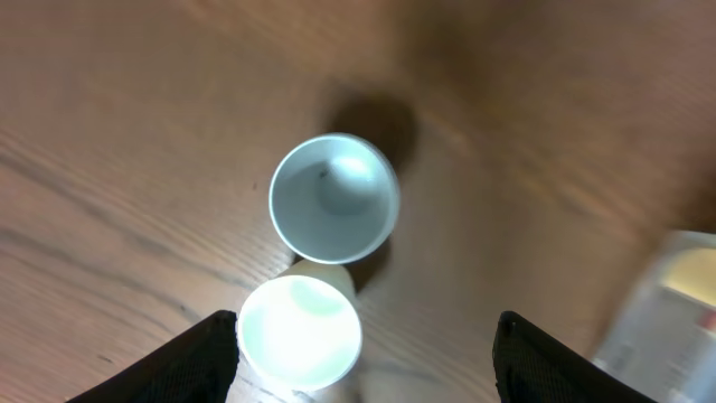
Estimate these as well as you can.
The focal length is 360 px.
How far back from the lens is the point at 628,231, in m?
It's about 0.291 m away.
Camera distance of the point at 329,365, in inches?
Roughly 9.2 in.
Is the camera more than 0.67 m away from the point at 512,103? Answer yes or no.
No
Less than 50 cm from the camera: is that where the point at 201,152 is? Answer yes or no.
Yes
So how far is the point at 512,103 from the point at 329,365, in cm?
Estimated: 23.5 cm.
